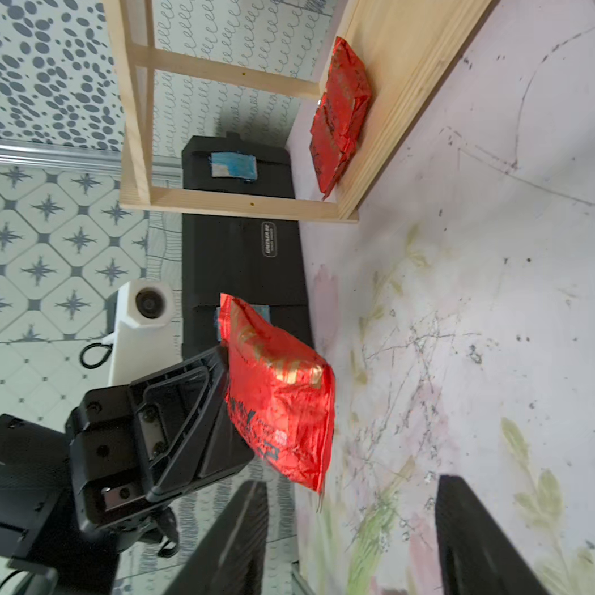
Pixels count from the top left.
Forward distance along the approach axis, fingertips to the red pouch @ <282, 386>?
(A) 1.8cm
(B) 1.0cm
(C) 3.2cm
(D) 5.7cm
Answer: (D) 5.7cm
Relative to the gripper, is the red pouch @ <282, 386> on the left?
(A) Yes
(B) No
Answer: (A) Yes
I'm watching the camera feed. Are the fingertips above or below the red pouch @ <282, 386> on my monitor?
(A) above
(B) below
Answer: (B) below
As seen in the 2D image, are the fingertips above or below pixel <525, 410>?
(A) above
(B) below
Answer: (B) below
